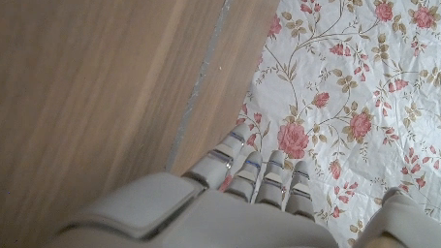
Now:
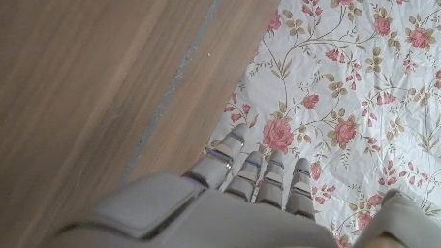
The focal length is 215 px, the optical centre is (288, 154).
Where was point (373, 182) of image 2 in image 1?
[396, 173]
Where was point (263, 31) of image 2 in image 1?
[264, 37]
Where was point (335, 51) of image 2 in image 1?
[340, 45]
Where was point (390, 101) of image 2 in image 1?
[402, 86]
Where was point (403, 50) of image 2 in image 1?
[409, 33]
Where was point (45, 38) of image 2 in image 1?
[70, 74]
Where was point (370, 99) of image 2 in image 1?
[382, 88]
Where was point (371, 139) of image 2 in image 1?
[388, 128]
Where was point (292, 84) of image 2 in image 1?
[300, 86]
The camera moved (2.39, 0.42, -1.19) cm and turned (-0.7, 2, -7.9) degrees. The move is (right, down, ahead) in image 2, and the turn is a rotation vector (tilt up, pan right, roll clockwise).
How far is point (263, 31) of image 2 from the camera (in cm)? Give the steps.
Match in image 1: (264, 37)
Lens distortion: small, but non-square pixels can throw off triangulation
Estimated depth ~ 50.2 cm
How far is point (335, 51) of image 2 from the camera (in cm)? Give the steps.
Match in image 1: (340, 45)
Lens distortion: small, but non-square pixels can throw off triangulation
Estimated depth ~ 56.4 cm
